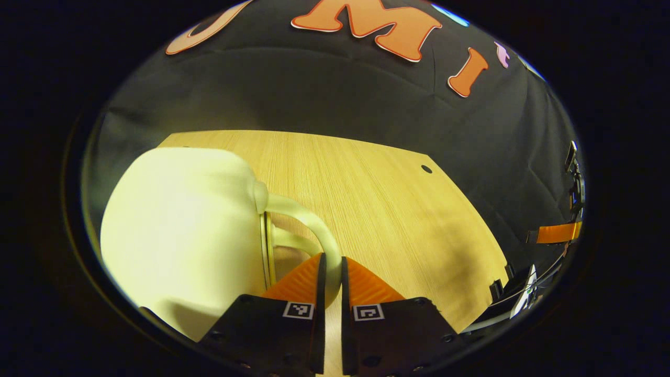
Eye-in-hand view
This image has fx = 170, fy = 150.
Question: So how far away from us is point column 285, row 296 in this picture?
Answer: Maybe 7.4 cm.

